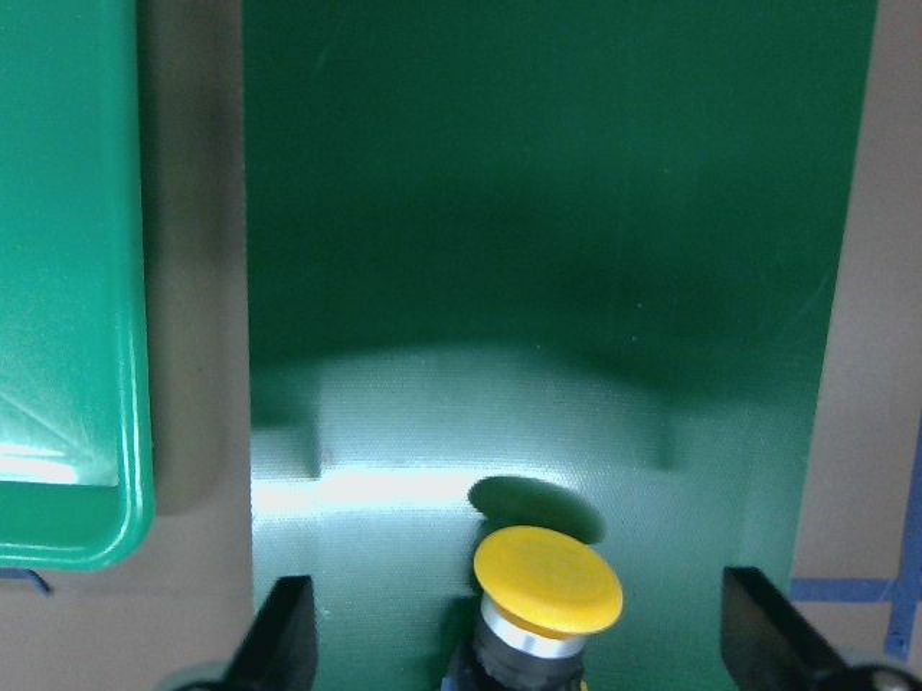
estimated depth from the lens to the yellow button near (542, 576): 16.8 cm
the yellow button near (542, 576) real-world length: 3.8 cm
